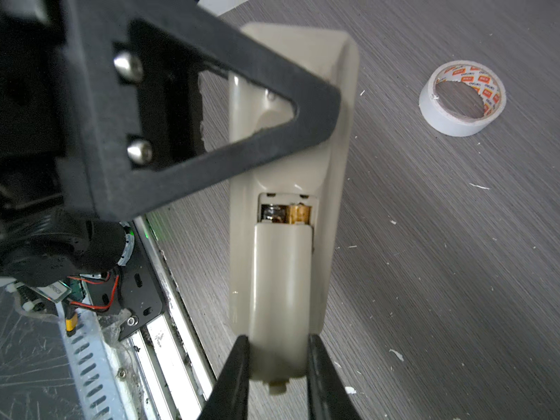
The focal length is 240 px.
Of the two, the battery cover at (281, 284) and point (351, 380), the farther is the battery cover at (281, 284).
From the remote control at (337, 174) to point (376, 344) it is 0.230 m.
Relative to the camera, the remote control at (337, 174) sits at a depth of 0.096 m.
